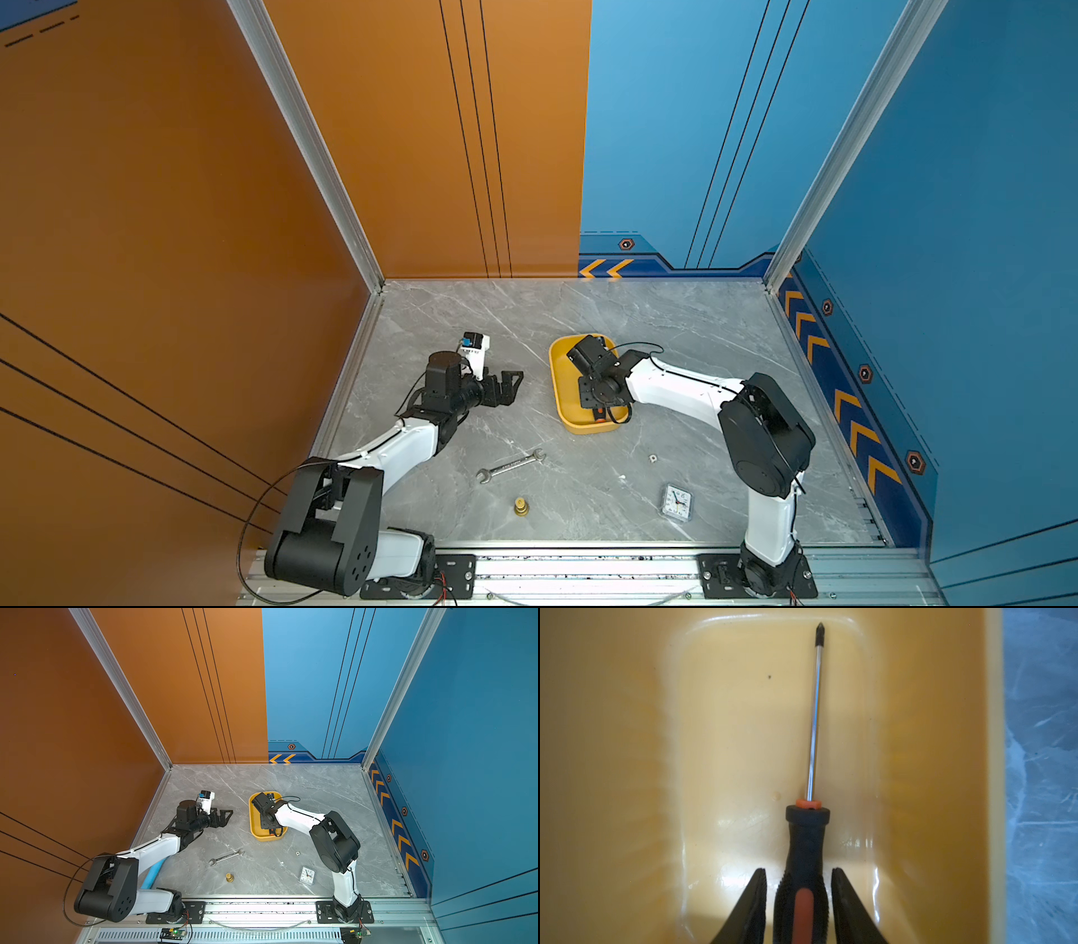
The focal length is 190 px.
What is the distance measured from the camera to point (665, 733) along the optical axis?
0.120 metres

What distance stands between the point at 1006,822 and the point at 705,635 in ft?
0.752

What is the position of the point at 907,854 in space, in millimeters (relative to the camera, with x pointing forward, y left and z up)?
(102, -55, -42)

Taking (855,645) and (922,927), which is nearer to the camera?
(922,927)

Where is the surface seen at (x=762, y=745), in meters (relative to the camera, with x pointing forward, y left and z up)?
(0.125, 0.028, 0.016)

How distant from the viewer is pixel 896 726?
0.350 ft

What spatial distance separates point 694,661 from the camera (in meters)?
0.122

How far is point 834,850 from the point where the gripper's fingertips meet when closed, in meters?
0.040

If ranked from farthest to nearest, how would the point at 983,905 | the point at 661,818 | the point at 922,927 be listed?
the point at 661,818 → the point at 922,927 → the point at 983,905

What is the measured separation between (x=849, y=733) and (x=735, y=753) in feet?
0.249

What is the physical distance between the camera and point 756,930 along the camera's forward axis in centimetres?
7.5

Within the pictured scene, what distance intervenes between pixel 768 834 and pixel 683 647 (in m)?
0.127

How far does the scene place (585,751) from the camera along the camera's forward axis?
0.084 meters

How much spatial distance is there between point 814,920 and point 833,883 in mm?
19

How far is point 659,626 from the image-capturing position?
11.1 centimetres

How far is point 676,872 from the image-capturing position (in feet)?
0.409

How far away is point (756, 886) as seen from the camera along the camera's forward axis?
79mm

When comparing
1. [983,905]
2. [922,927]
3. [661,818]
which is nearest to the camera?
[983,905]

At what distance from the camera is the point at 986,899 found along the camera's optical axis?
0.062 meters

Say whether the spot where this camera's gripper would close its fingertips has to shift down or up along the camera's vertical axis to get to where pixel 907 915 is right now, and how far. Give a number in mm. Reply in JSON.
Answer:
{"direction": "down", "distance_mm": 23}

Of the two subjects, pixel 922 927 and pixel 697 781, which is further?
pixel 697 781

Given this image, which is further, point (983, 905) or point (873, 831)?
point (873, 831)

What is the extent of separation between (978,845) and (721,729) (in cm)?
13.8

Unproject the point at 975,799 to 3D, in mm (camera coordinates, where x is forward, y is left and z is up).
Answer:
(64, -59, -9)

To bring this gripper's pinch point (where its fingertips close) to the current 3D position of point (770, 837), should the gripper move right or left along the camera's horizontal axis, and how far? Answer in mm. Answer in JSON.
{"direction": "left", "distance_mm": 22}

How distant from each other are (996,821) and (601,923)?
0.165 metres

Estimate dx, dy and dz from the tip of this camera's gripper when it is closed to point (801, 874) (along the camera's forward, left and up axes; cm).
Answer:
(0.1, 0.0, 0.2)
